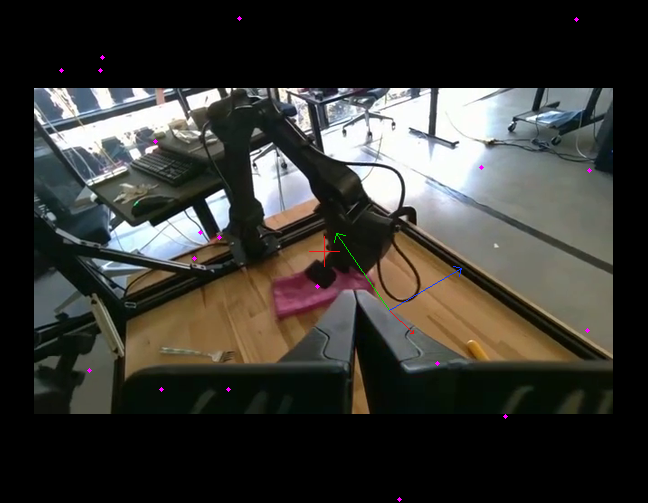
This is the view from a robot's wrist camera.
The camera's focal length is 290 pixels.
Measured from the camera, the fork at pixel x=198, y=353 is 62 cm away.
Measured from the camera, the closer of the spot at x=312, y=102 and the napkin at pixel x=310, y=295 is the napkin at pixel x=310, y=295.
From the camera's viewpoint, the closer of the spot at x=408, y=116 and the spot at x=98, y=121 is the spot at x=98, y=121.
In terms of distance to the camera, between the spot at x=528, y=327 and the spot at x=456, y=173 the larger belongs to the spot at x=456, y=173.
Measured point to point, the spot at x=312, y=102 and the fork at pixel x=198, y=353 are 242 cm apart.
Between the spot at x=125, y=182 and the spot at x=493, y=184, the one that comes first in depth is the spot at x=125, y=182.
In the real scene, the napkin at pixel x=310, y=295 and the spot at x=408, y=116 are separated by 407 cm, point to point.
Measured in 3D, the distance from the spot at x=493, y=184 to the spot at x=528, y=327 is 233 cm.
